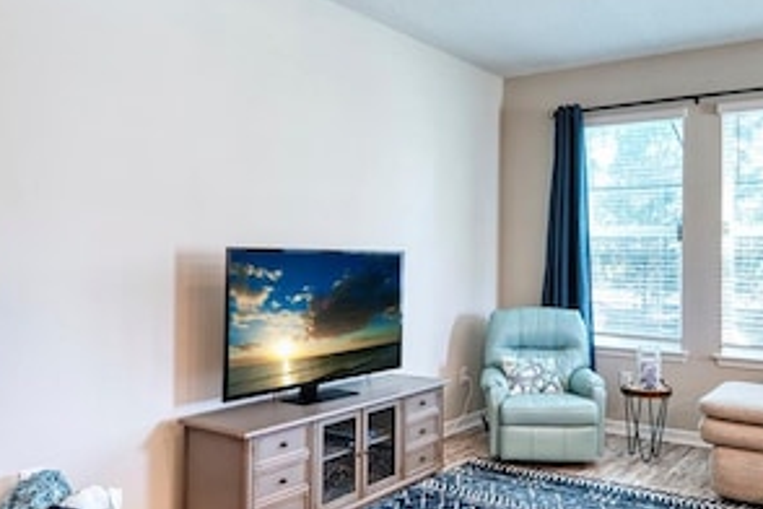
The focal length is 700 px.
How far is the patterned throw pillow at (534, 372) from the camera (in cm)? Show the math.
Opposite edges: (502, 374), (559, 374)
Physical size ≈ 37.6 cm
Apparent size = 559 - 502 = 57 px
Distance from the camera = focal length · physical size / apparent size = 700 · 37.6 / 57 = 461.8 cm
